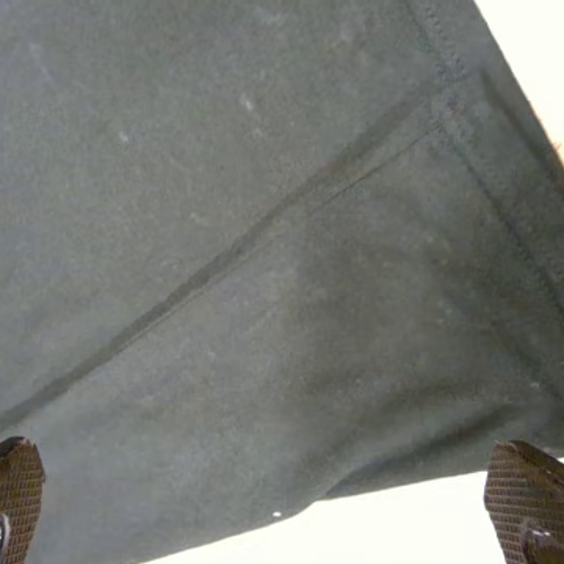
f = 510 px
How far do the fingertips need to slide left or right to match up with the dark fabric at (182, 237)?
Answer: 3.6 cm left
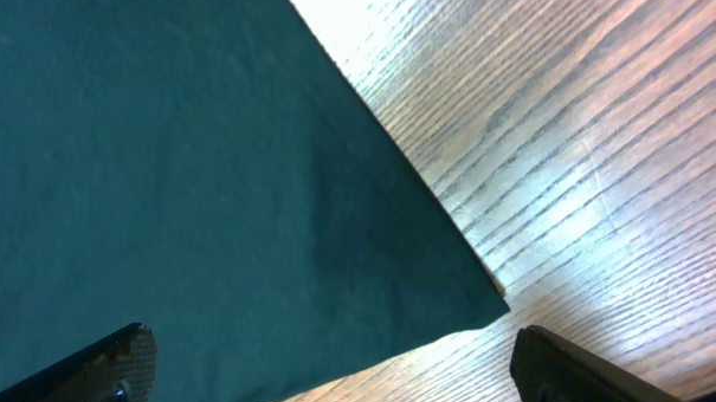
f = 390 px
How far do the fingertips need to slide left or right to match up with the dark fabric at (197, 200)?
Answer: 7.7 cm left
